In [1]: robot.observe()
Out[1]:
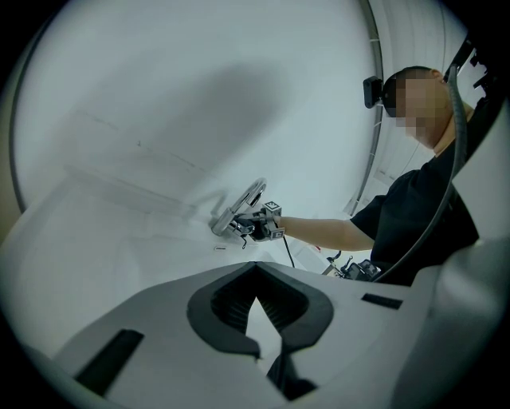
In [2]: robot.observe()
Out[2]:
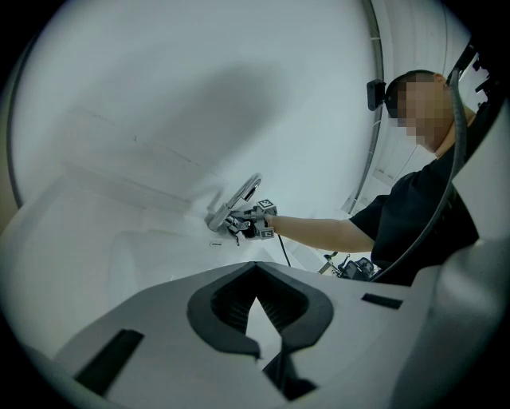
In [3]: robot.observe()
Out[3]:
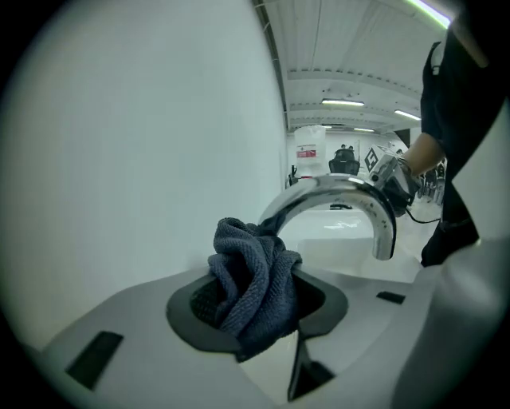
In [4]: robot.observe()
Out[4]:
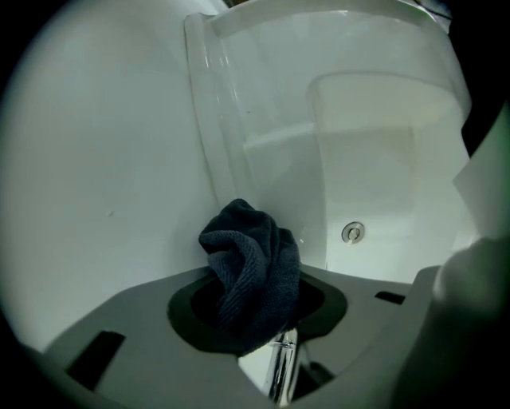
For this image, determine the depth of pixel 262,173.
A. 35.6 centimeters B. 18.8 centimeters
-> B
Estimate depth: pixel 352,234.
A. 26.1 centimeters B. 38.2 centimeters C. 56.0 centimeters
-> A
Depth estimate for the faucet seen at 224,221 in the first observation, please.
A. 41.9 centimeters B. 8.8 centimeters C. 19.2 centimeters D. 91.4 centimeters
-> A
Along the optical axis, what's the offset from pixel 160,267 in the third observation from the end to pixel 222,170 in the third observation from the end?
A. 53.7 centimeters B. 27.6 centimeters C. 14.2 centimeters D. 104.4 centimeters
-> C
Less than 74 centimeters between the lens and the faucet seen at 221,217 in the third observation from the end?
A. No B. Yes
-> B
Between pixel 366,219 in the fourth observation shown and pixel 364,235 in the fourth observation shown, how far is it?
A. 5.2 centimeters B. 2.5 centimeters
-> A
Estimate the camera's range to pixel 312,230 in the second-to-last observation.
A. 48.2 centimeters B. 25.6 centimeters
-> A
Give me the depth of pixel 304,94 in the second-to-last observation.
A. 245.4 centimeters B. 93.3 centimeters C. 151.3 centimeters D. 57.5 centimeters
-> A
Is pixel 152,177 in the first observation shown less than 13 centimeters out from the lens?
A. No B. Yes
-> A
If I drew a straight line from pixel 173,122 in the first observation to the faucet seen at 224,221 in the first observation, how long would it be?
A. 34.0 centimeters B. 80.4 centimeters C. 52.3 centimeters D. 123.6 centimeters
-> A
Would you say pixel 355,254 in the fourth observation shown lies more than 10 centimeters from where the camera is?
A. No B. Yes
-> B
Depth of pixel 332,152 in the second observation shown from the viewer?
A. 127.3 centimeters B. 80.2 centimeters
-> B
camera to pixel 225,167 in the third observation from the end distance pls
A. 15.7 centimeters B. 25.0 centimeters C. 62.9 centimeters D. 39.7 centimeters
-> D
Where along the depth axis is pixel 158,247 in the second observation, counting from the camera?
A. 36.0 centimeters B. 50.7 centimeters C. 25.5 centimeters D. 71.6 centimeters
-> C
